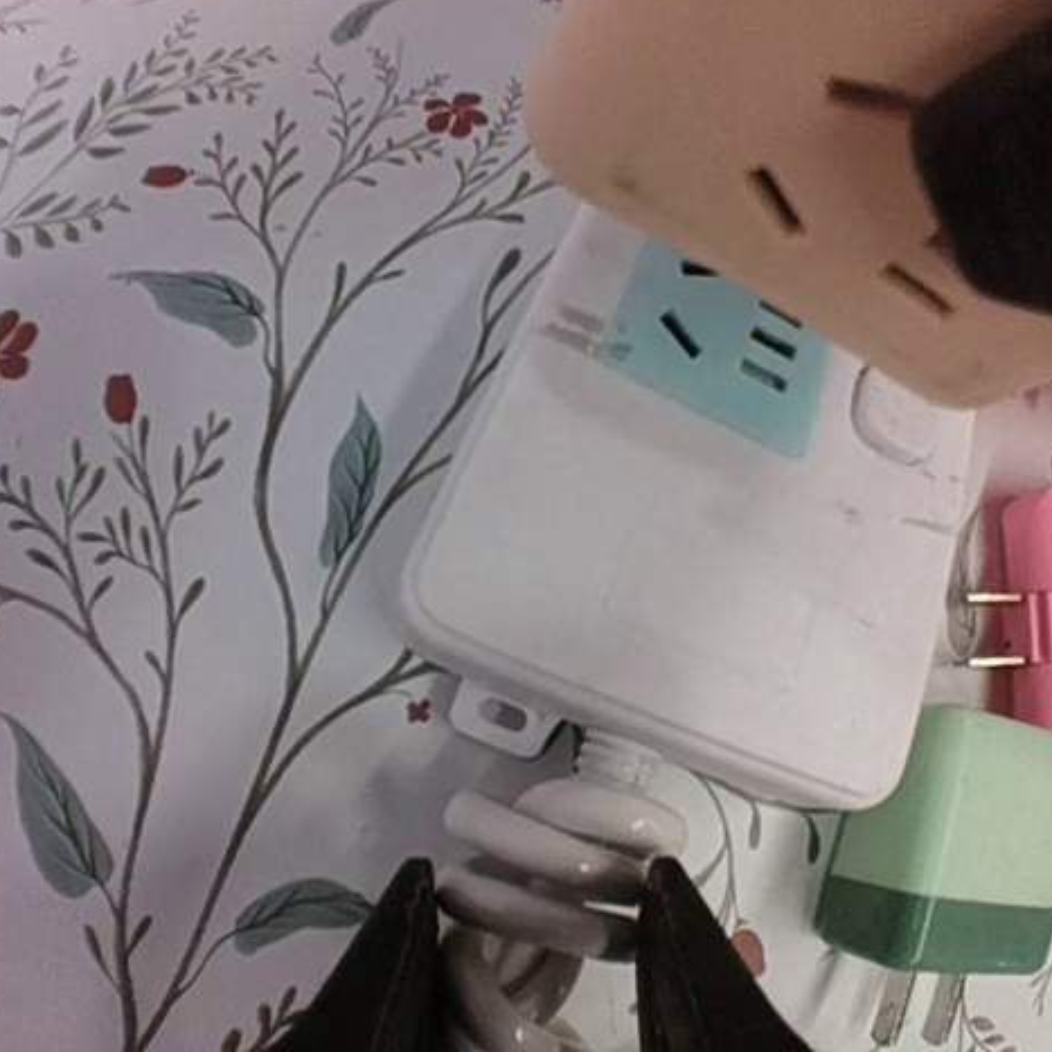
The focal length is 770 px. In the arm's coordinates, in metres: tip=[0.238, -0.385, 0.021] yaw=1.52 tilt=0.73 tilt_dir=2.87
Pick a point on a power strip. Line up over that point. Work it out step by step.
Power strip: at (658, 568)
Spot straight below the gripper: (540, 897)
Offset right in the image ≈ 0.013 m
Offset up in the image ≈ 0.043 m
Image right, in the arm's axes = (cos(yaw), sin(yaw)) = (cos(1.52), sin(1.52)) = (0.051, 0.999)
Image up, in the arm's axes = (-sin(yaw), cos(yaw)) = (-0.999, 0.051)
Move = offset right × image right + offset up × image up = 0.013 × (0.051, 0.999) + 0.043 × (-0.999, 0.051) = (-0.042, 0.015) m
Target = tip + move = (0.238, -0.385) + (-0.042, 0.015) = (0.196, -0.370) m
Distance to move = √((-0.042)² + 0.015²) = 0.045 m
Lined up to begin with (within 0.02 m)? 0.045 ≥ 0.02, so no
